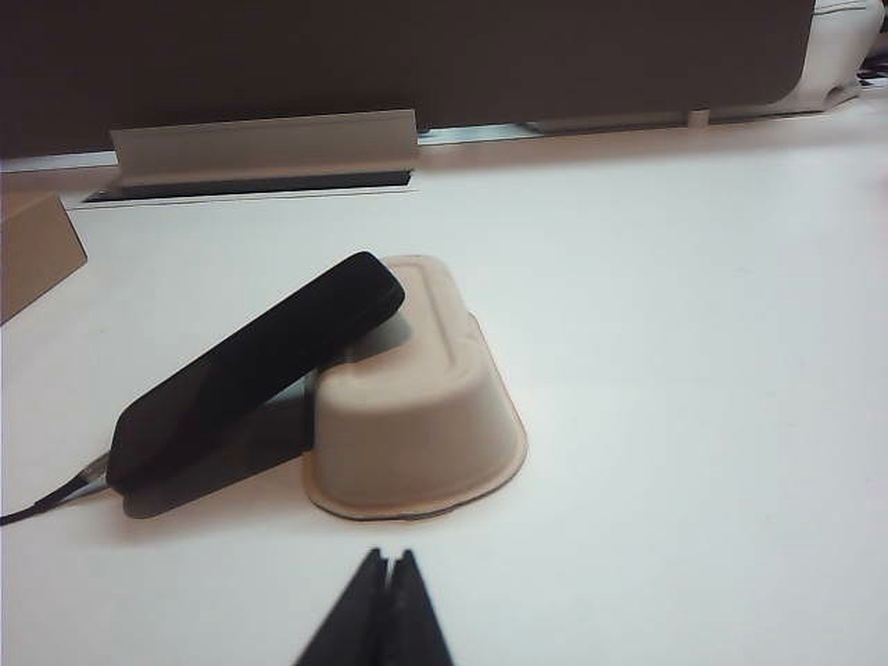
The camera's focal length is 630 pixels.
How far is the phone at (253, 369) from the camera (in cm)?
30.6
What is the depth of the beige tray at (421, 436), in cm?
29.8
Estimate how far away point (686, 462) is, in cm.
30.1
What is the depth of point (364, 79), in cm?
72.9
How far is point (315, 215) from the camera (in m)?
0.617
